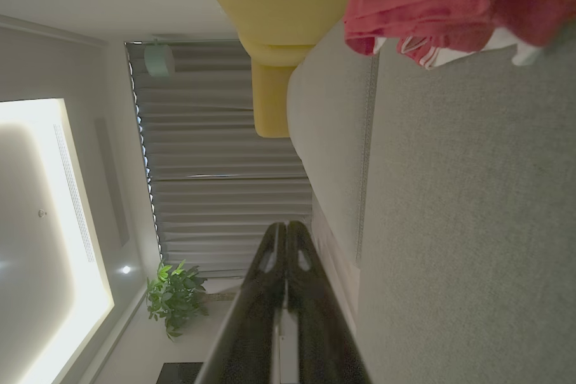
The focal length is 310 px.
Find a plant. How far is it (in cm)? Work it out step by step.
Position in the image: (174, 303)
Endpoints: (149, 316), (201, 276)
Size in pixels = sqrt((201 - 149)^2 + (316 - 276)^2) = 66 px
Physical size: about 67.9 cm
Depth = focal length * physical size / size in pixels = 310 * 67.9 / 66 = 318.9 cm
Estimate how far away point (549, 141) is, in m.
0.135
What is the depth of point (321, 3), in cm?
68.8
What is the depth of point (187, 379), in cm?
267.5
